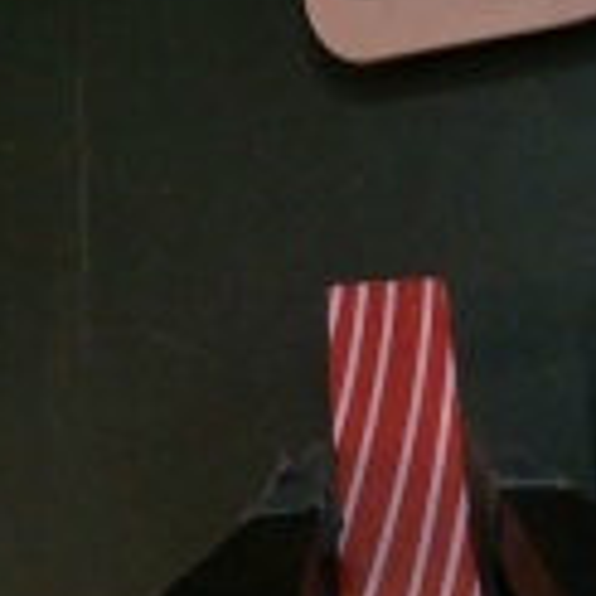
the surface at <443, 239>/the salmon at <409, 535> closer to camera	The salmon at <409, 535>.
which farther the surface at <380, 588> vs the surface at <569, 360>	The surface at <569, 360>.
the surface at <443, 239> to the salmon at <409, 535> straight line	0.093 m.
